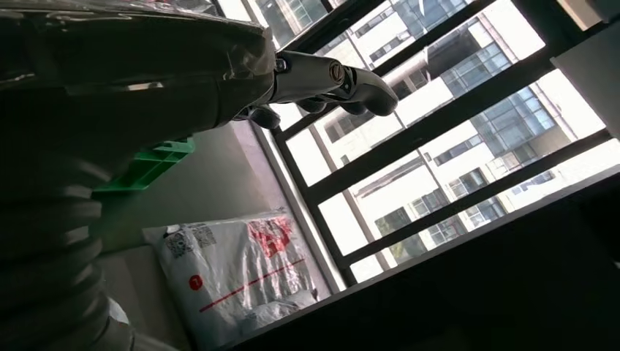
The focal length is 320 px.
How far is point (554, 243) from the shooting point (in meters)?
0.211

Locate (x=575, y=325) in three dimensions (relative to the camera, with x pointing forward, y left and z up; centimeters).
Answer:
(20.4, -17.2, -9.7)

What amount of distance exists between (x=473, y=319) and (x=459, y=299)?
0.016 m

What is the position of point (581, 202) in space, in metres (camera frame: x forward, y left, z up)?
(0.207, -0.179, -0.017)

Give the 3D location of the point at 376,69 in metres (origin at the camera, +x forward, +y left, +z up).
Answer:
(2.836, -0.591, 0.960)

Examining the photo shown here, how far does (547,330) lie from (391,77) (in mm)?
2815

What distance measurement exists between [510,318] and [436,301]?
0.049 meters

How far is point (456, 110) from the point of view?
2.456 m

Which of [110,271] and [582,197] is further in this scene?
[110,271]

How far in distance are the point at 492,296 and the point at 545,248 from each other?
49 mm

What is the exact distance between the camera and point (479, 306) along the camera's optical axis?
8.89 inches

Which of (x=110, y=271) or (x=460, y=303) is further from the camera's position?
(x=110, y=271)

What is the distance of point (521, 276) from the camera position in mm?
217

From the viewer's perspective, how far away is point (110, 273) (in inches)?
13.87

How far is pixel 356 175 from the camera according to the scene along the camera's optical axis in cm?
277.8

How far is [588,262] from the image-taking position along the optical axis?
0.667 feet

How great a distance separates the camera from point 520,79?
227.0 centimetres

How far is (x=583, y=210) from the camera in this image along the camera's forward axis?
0.677 ft

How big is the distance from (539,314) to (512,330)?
0.068ft

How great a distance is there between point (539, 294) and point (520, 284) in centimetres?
1.2
